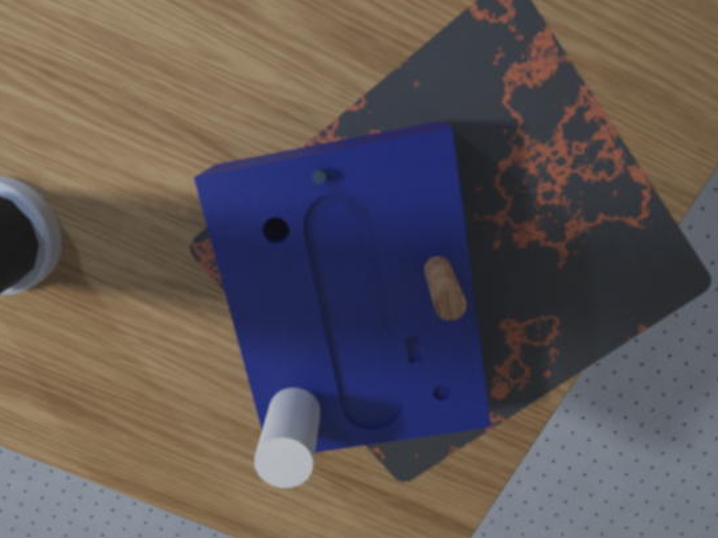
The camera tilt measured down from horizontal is 73 deg.
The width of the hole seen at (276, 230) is 0.018 metres.
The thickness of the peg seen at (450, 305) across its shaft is 0.018 metres.
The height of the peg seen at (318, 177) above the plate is 0.013 metres.
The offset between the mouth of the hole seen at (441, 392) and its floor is 0.005 metres.
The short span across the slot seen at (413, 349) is 0.009 metres.
